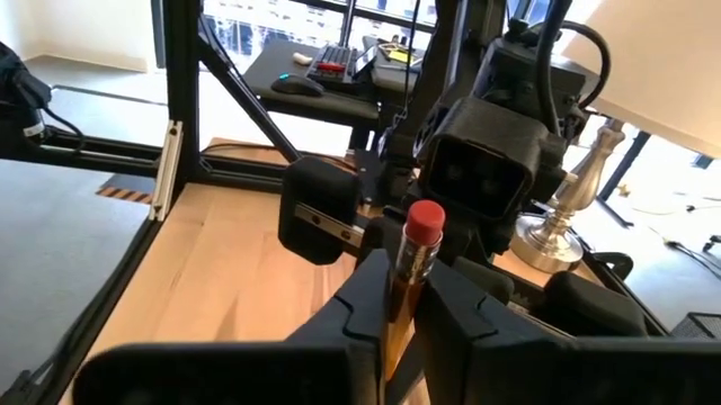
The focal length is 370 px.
Of the spot at pixel (622, 74) and the spot at pixel (159, 87), the one sitting further away is the spot at pixel (159, 87).
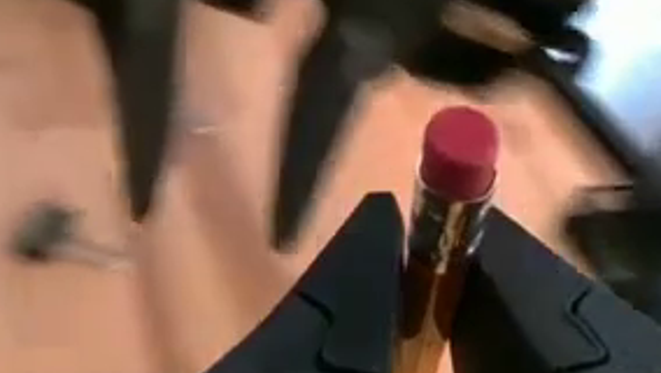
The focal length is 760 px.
Of the spot at pixel (378, 329) and the spot at pixel (217, 350), the one sitting further away is the spot at pixel (217, 350).
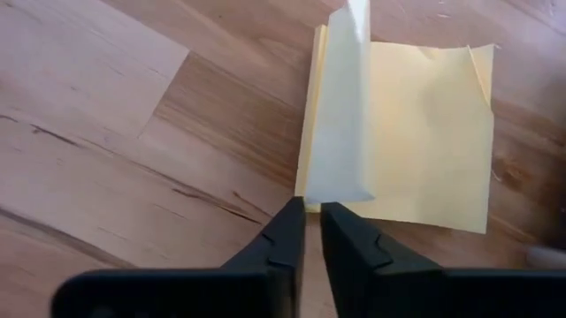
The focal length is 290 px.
Of the spot at pixel (51, 154) and the spot at pixel (520, 241), the one sitting further away is the spot at pixel (520, 241).
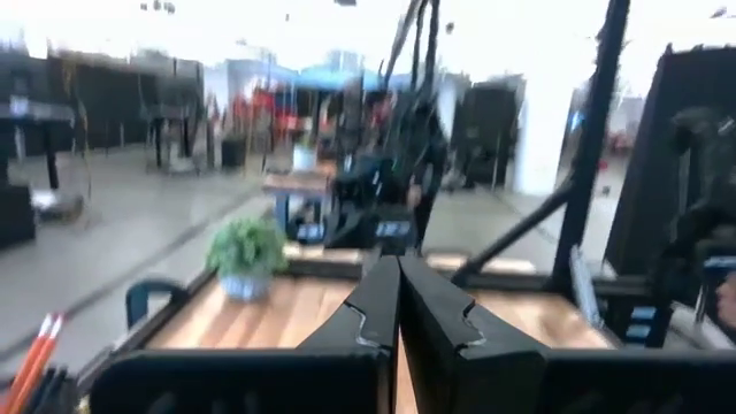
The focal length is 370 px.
Of the spot at pixel (345, 263) and the spot at pixel (307, 175), the one sitting further away is the spot at pixel (307, 175).
